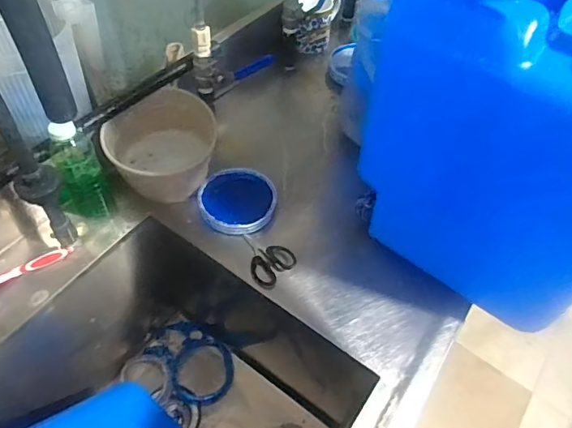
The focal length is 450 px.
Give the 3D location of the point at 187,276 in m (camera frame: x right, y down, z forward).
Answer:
(-0.218, 0.138, 0.995)

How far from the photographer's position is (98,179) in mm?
676

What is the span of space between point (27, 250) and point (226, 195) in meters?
0.311

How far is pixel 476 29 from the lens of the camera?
404mm

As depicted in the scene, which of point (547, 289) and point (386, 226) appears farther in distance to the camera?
point (386, 226)

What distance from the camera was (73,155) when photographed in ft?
2.110

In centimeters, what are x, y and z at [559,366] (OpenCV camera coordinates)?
(85.9, 48.1, 141.1)

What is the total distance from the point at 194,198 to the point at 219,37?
0.331 meters

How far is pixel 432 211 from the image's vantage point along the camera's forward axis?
1.860ft

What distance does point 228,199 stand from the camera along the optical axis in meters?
0.746

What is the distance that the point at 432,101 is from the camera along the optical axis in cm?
47.6

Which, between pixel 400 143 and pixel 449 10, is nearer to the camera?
pixel 449 10

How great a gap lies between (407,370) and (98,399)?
1.523ft

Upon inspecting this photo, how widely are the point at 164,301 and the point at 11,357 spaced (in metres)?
0.300

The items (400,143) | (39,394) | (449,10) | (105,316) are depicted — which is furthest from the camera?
(105,316)

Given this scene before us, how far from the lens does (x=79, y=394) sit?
84.9cm

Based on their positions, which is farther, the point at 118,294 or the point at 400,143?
the point at 118,294

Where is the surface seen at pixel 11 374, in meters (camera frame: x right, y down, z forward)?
(-0.447, 0.262, 0.742)

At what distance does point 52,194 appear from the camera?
588 millimetres

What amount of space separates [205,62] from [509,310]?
22.31 inches

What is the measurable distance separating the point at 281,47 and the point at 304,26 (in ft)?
0.217

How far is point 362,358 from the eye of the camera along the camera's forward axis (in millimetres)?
608

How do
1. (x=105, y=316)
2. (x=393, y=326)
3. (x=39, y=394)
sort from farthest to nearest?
1. (x=105, y=316)
2. (x=39, y=394)
3. (x=393, y=326)
